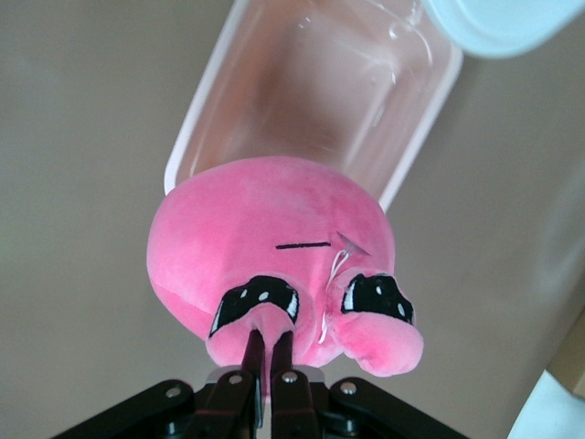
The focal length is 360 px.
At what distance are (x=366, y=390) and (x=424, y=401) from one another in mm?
581

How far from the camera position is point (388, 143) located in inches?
18.18

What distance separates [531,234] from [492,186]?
0.101 m

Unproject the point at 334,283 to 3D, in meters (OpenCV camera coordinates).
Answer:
(0.020, 0.033, 0.184)

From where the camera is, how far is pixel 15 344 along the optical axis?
0.571 metres

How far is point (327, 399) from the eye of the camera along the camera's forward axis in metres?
0.112

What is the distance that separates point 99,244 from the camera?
1.769 ft

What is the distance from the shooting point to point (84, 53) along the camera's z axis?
0.485 meters

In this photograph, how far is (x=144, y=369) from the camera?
22.83 inches

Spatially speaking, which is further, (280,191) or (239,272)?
(280,191)

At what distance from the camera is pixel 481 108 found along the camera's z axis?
502 mm

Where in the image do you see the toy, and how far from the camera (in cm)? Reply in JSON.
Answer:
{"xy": [275, 248], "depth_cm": 20.0}

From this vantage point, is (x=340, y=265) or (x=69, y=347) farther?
(x=69, y=347)

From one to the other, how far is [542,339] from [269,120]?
21.99 inches

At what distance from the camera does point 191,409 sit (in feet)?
0.361

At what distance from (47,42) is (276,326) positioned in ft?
1.798

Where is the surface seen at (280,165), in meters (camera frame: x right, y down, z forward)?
(-0.010, -0.038, 0.242)

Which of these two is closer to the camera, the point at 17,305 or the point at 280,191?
the point at 280,191
